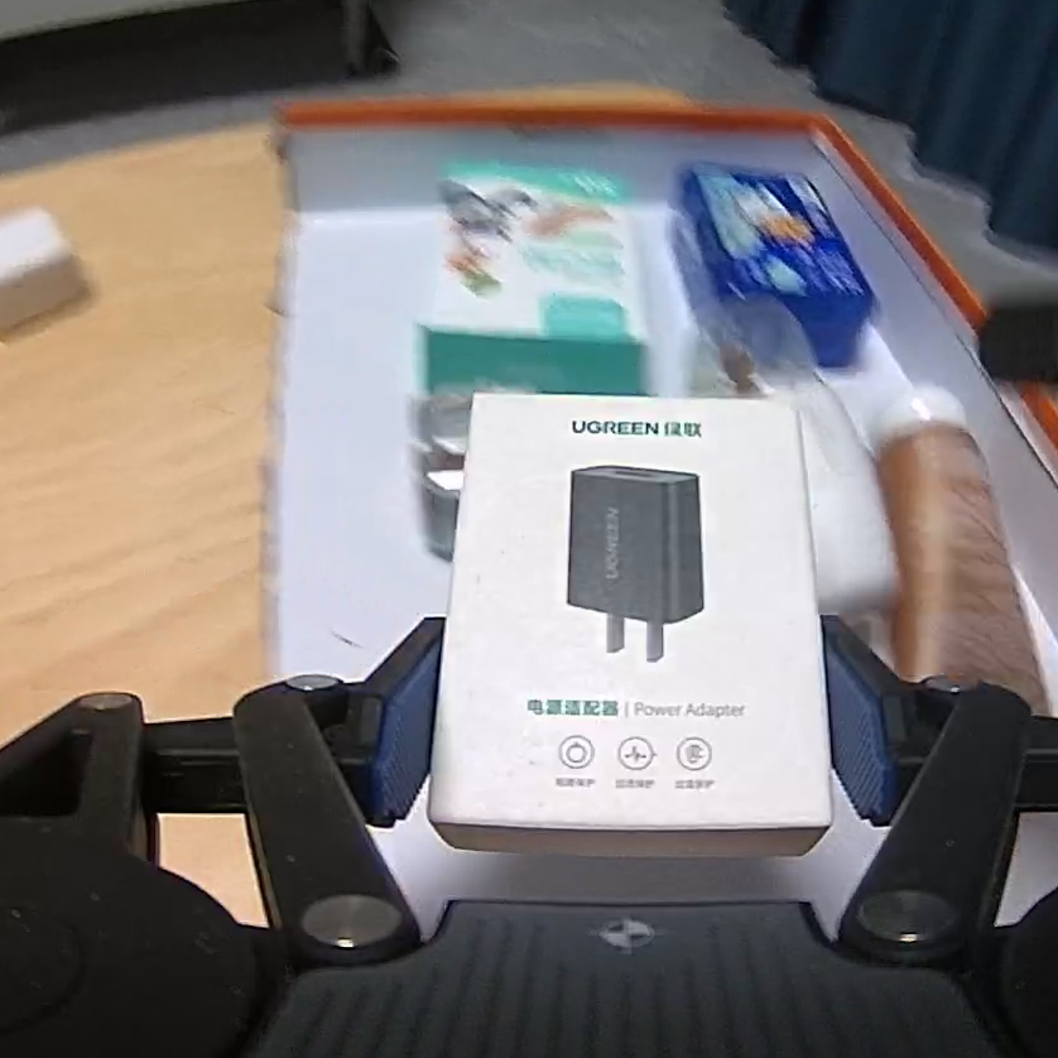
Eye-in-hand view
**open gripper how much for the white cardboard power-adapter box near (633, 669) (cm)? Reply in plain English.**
The real-world width of the white cardboard power-adapter box near (633, 669) is close to 5.6 cm.

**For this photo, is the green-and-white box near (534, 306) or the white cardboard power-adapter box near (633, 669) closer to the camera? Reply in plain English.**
In the depth comparison of the green-and-white box near (534, 306) and the white cardboard power-adapter box near (633, 669), the closer one is the white cardboard power-adapter box.

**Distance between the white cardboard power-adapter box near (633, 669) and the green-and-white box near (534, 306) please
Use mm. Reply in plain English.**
The actual distance between the white cardboard power-adapter box near (633, 669) and the green-and-white box near (534, 306) is close to 178 mm.

